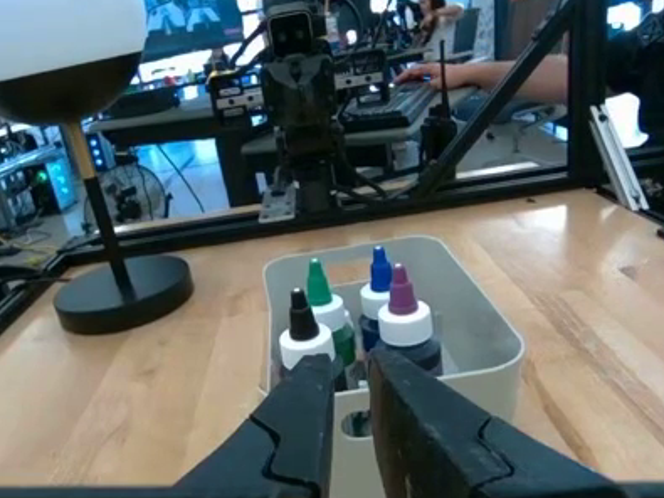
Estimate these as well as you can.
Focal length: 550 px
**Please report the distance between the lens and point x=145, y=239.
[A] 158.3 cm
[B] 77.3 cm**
B

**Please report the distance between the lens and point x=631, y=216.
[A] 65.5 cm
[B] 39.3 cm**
A

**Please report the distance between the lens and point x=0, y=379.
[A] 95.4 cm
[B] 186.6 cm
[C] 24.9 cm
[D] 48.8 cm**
D

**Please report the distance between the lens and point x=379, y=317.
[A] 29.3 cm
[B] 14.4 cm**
A

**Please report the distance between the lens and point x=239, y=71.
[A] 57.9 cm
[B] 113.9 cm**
A

